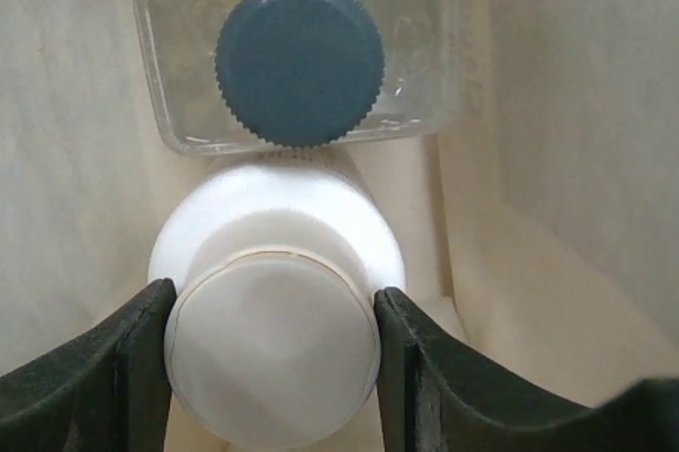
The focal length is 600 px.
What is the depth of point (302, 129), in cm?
12.9
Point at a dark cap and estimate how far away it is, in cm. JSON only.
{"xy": [301, 52], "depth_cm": 12.2}
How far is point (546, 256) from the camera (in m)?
0.198
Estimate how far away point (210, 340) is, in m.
0.125
